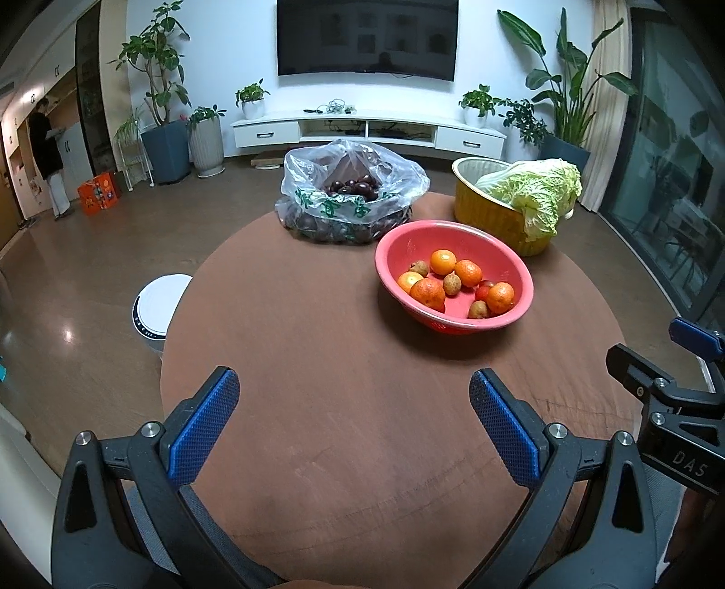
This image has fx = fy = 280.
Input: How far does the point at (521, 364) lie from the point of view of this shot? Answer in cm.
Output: 27.3 centimeters.
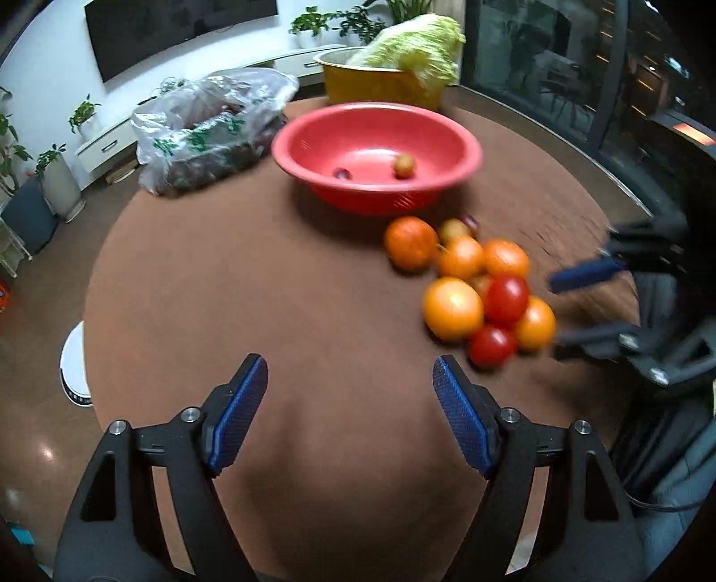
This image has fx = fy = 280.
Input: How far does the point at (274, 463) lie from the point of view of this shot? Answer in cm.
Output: 13.6 centimeters.
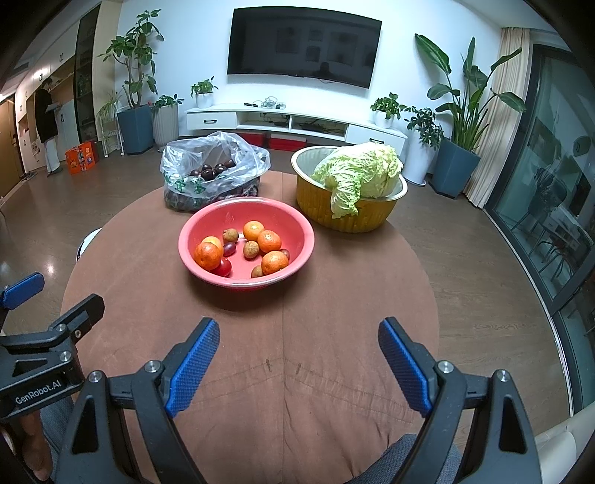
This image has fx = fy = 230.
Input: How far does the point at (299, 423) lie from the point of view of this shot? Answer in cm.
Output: 19.7 centimeters.
